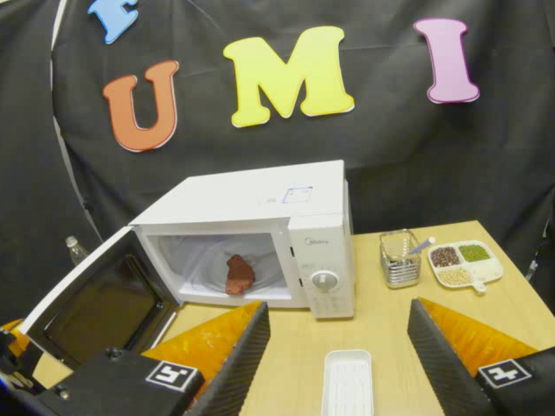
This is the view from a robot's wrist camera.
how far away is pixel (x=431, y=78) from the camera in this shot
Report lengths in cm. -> 60.4 centimeters.
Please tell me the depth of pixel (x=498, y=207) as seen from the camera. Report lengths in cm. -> 69.7 centimeters.
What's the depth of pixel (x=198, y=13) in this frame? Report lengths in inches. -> Around 25.9 inches.
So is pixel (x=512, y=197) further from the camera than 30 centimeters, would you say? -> yes
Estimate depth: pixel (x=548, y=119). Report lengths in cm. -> Approximately 51.7 centimeters.
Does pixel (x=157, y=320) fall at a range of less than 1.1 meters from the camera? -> yes
